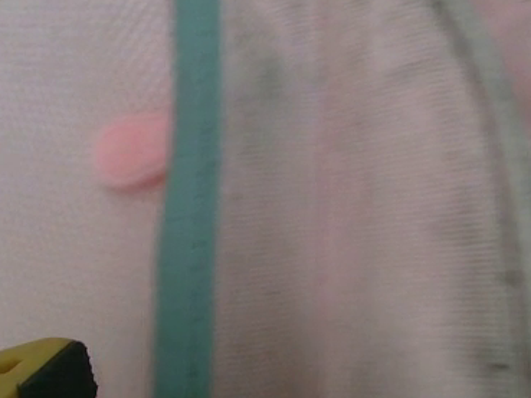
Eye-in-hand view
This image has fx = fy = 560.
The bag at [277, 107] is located 4.2 centimeters from the end effector's fingertips.
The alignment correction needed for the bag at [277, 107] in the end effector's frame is 0.5 centimeters to the left and 3.6 centimeters up.
